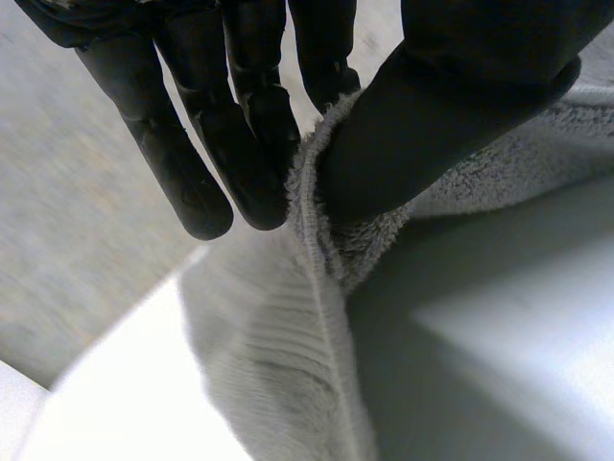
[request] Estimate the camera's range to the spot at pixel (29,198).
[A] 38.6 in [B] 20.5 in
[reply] [B] 20.5 in
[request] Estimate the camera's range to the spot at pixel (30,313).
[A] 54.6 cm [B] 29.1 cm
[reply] [A] 54.6 cm
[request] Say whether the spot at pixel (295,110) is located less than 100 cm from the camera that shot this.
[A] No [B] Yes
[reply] [B] Yes
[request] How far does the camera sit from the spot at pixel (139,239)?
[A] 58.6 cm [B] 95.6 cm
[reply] [A] 58.6 cm
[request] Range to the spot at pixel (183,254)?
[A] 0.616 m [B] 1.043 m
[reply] [A] 0.616 m
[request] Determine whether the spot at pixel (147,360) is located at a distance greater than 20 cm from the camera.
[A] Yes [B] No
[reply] [A] Yes
